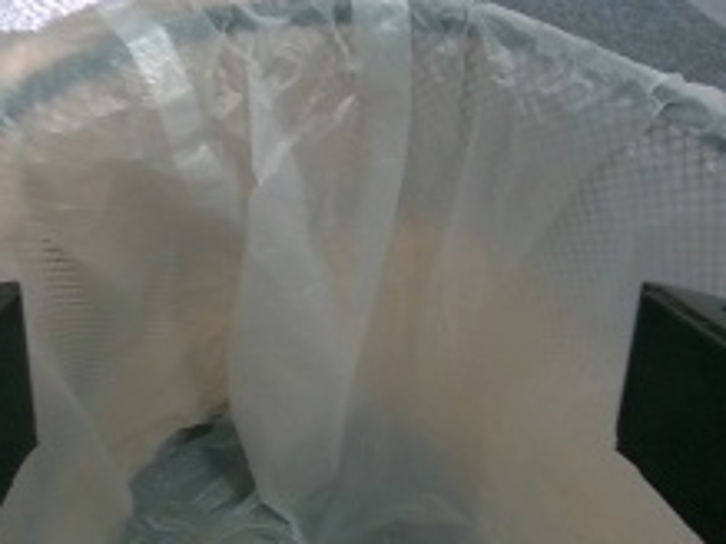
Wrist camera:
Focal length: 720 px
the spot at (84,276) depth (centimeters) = 20
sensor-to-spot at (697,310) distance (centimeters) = 9
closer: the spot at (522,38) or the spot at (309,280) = spot at (522,38)
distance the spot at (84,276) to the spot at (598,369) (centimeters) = 15
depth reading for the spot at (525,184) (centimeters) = 20
